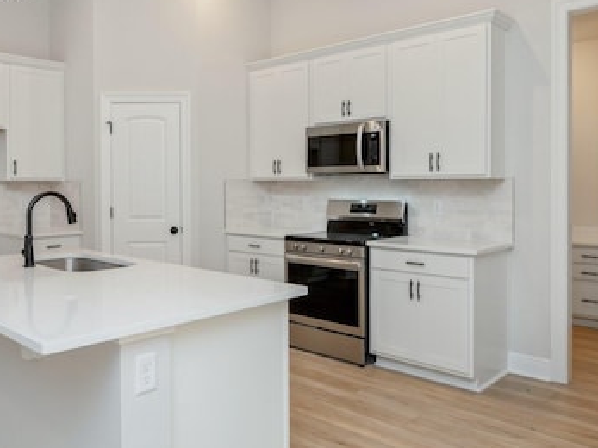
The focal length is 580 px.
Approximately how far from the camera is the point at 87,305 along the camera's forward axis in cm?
192

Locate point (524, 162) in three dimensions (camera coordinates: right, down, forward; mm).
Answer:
(1483, -414, 3911)

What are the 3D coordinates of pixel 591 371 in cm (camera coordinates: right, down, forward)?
(198, 99, 419)

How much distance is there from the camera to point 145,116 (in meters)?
4.72

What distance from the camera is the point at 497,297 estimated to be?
3936mm

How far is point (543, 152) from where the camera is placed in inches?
151

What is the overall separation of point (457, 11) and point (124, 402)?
11.8 feet

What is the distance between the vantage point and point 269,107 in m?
4.99

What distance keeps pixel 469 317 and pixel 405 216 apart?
3.52 feet

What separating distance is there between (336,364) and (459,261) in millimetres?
1180

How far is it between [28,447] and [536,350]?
312cm

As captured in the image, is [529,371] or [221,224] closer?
[529,371]

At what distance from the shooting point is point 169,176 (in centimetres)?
479

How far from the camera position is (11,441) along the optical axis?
7.70 ft

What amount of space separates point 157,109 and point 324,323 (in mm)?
2212

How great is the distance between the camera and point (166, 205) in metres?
4.80

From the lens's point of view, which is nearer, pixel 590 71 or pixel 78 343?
pixel 78 343

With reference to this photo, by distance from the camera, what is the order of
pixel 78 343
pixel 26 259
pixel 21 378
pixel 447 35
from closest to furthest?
1. pixel 78 343
2. pixel 21 378
3. pixel 26 259
4. pixel 447 35

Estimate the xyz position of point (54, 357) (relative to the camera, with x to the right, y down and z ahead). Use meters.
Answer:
(-0.88, 0.47, 2.04)

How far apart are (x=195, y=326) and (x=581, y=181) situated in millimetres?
5036

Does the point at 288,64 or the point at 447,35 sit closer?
the point at 447,35

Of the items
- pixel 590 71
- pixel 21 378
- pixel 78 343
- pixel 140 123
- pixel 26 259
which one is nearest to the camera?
pixel 78 343

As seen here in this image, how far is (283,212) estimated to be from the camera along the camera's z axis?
5.34 metres
